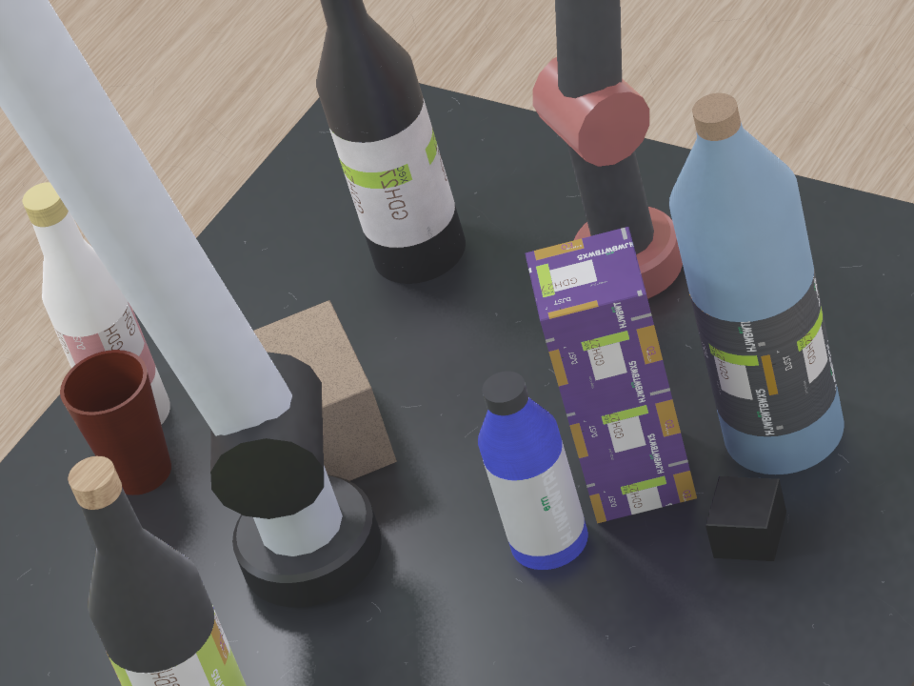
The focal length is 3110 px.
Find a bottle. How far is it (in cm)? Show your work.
Position in the image: (529, 475)
Endpoints: (489, 481), (566, 458)
Apparent span = √((566 - 489)² + (481 - 458)²) = 80 px
Real span ≈ 5.6 cm
Depth = focal length · real span / apparent span = 3110 · 5.6 / 80 = 217.7 cm
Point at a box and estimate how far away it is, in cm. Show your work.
Position in the image: (342, 390)
Endpoints: (291, 315), (367, 473)
Apparent span = √((367 - 291)² + (473 - 315)²) = 175 px
Real span ≈ 13.3 cm
Depth = focal length · real span / apparent span = 3110 · 13.3 / 175 = 236.4 cm
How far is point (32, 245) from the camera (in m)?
3.626
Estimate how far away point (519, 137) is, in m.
2.567
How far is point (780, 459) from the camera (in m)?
2.224
